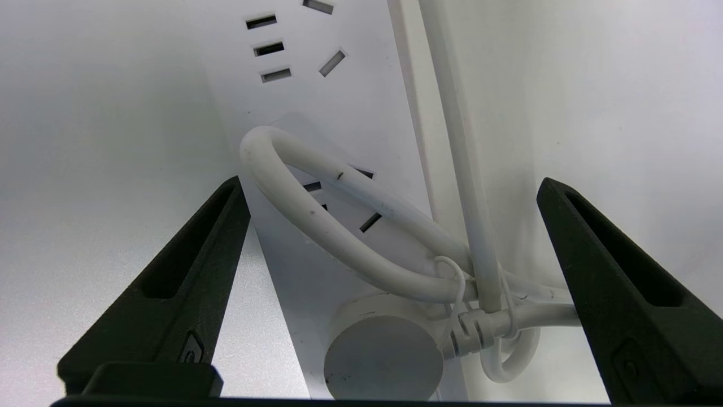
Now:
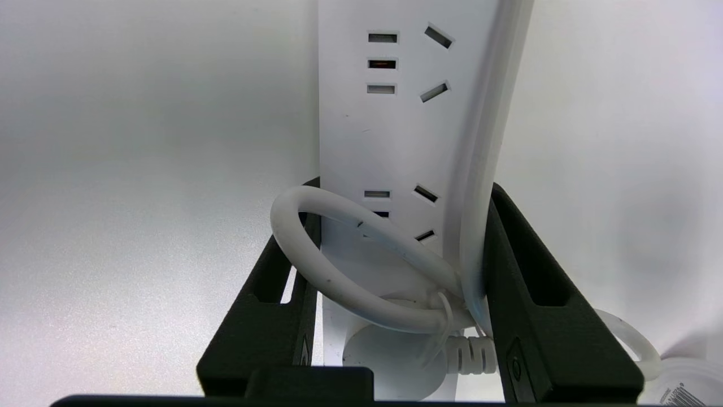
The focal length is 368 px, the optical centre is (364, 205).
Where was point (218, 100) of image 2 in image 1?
[166, 86]
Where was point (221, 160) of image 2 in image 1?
[172, 158]
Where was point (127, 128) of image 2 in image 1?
[57, 121]
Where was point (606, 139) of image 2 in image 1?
[638, 128]
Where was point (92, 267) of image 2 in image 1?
[25, 286]
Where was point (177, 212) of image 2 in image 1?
[123, 220]
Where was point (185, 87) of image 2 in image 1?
[125, 70]
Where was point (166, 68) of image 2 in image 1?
[100, 46]
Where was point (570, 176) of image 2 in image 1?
[594, 173]
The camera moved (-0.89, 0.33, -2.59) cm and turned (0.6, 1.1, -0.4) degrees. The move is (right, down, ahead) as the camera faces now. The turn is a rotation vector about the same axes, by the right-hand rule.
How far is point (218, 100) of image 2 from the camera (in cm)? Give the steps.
In image 1: (166, 86)
Lens distortion: small
With the camera's turn undone = (166, 86) rotated by (-0.6, -1.1, 0.4) degrees = (158, 88)
Shift in x = 158 - 218 = -60 px
Pixels from centre = 158 - 364 = -206 px
Depth = (focal length * move right - pixels from centre * move ahead) / shift = (368 * (-0.89) - (-206) * (-2.59)) / (-60) = (-327.52 - 533.54) / (-60) = -861.06 / (-60) = 14.4 cm
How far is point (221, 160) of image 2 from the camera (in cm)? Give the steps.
In image 1: (172, 158)
Lens distortion: small
With the camera's turn undone = (172, 158) rotated by (-0.6, -1.1, 0.4) degrees = (164, 160)
Shift in x = 164 - 221 = -57 px
Pixels from centre = 164 - 364 = -200 px
Depth = (focal length * move right - pixels from centre * move ahead) / shift = (368 * (-0.89) - (-200) * (-2.59)) / (-57) = (-327.52 - 518) / (-57) = -845.52 / (-57) = 14.8 cm
